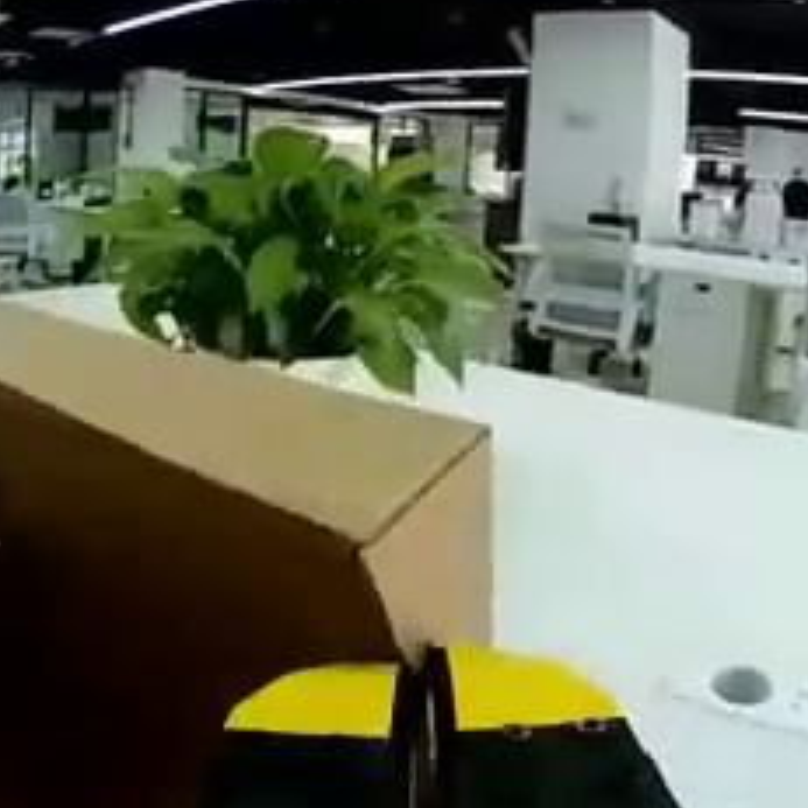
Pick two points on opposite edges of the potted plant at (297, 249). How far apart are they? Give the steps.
Actual size ~ 36.6 cm
Endpoints: (109, 210), (503, 292)
Apparent size = sqrt((503 - 109)**2 + (292 - 210)**2) = 402 px
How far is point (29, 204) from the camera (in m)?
5.357
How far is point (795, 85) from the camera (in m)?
5.295
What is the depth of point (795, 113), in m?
5.379
